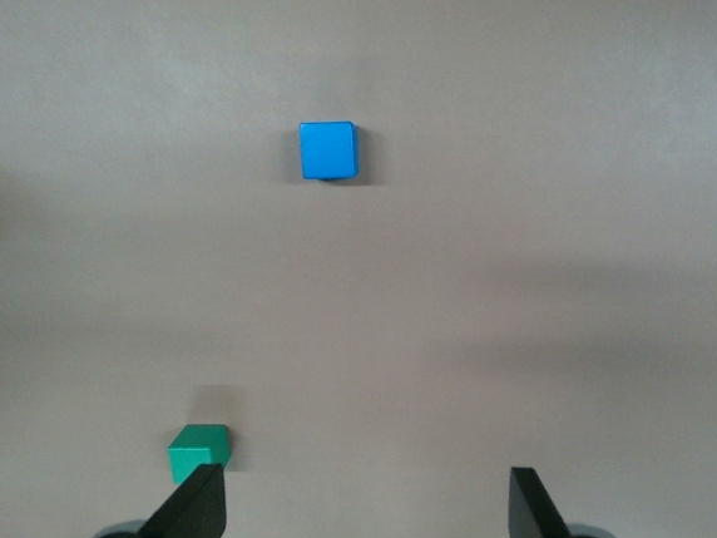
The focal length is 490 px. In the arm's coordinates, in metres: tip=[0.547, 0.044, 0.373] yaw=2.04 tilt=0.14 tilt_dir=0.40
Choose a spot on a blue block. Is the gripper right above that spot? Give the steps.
Blue block: pixel (330, 149)
Where the gripper would land: (393, 269)
Error right in the picture ≈ -0.055 m
Error up in the picture ≈ 0.122 m
Picture right, in the arm's axes = (cos(yaw), sin(yaw)) = (cos(2.04), sin(2.04)) = (-0.452, 0.892)
Picture up, in the arm's axes = (-sin(yaw), cos(yaw)) = (-0.892, -0.452)
Move = error right × picture right + error up × picture up = -0.055 × (-0.452, 0.892) + 0.122 × (-0.892, -0.452) = (-0.084, -0.104) m
Goal = tip + move = (0.547, 0.044) + (-0.084, -0.104) = (0.463, -0.060) m
Length of the move = √((-0.084)² + (-0.104)²) = 0.134 m
Lined up (within 0.02 m)? 0.134 ≥ 0.02, so no
